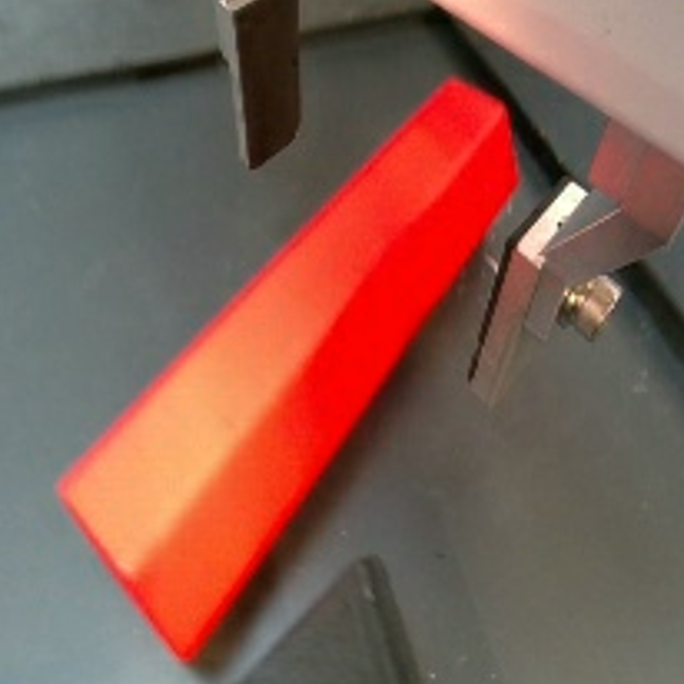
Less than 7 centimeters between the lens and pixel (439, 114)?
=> No.
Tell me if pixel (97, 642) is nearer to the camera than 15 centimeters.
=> Yes.
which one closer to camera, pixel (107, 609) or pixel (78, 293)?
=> pixel (107, 609)
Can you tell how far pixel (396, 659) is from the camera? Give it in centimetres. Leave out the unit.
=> 8.6
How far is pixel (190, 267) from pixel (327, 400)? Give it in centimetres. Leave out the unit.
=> 8.2
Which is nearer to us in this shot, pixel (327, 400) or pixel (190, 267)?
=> pixel (327, 400)
